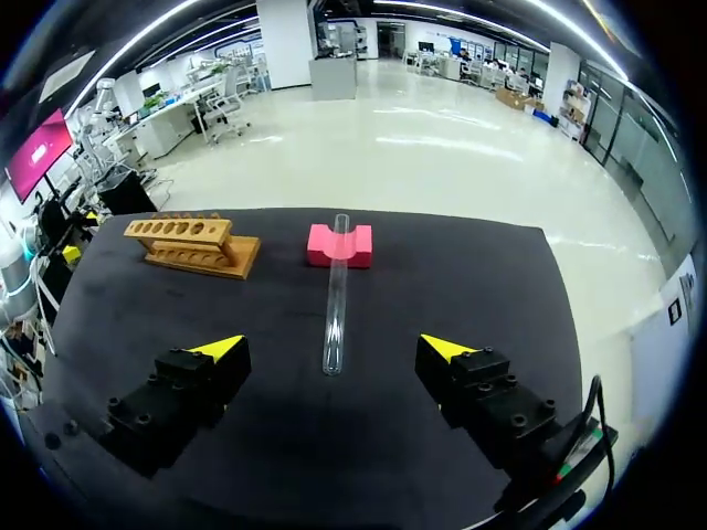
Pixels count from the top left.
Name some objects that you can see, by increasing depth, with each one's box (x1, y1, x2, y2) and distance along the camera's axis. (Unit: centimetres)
1. clear glass test tube: [323, 214, 349, 375], 23.9 cm
2. wooden test tube rack: [124, 216, 261, 279], 24.1 cm
3. pink block: [307, 224, 372, 268], 28.9 cm
4. office chair: [203, 68, 251, 144], 227.9 cm
5. white desk: [104, 78, 224, 158], 234.1 cm
6. white desk: [309, 57, 357, 100], 276.8 cm

